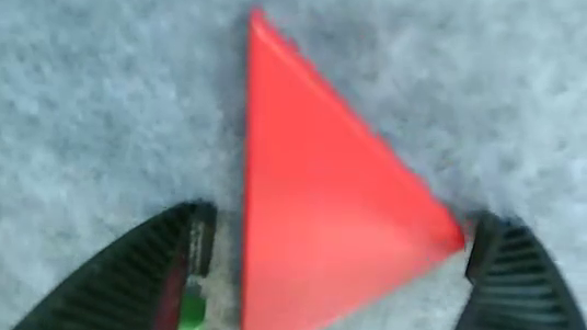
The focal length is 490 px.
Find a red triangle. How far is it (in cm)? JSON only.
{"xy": [344, 226], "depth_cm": 10.5}
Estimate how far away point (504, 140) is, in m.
0.10
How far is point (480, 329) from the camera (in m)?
0.08
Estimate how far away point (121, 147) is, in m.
0.11
